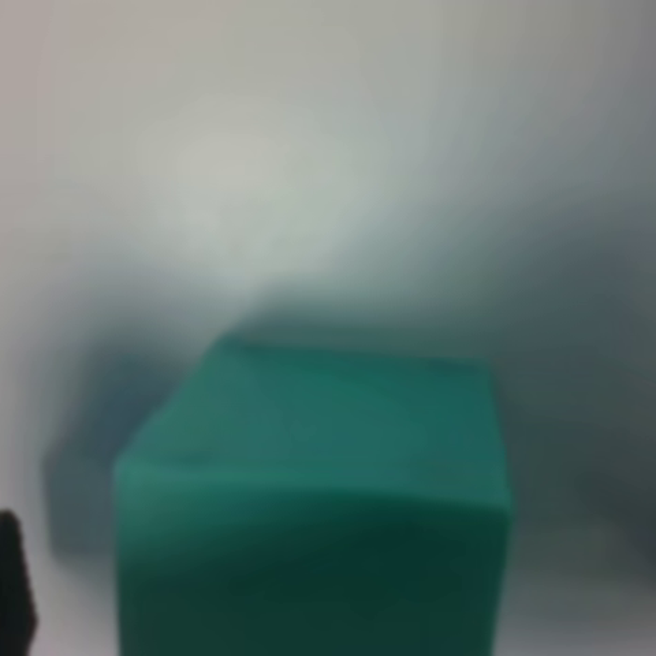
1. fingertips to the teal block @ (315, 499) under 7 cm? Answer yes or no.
yes
